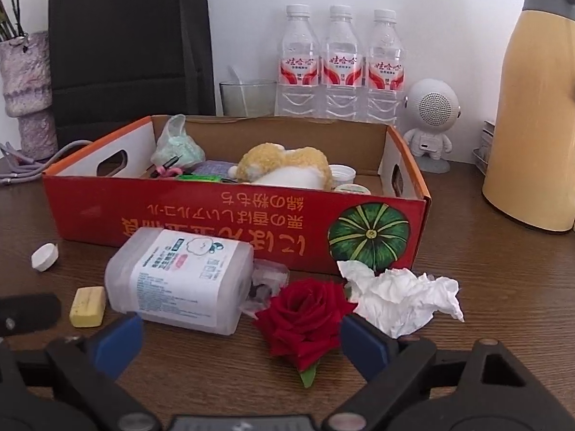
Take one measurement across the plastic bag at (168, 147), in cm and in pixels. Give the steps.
Physical size ≈ 5.5 cm
Endpoints: (151, 157), (190, 137)
Size in pixels = sqrt((190 - 151)^2 + (157 - 137)^2) = 44 px
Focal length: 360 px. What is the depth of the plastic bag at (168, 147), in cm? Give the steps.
Depth = focal length * physical size / size in pixels = 360 * 5.5 / 44 = 45.0 cm
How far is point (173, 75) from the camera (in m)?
0.448
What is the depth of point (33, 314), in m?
0.149
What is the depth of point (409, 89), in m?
0.450
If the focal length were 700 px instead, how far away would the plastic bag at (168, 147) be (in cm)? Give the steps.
Depth = focal length * physical size / size in pixels = 700 * 5.5 / 44 = 87.5 cm
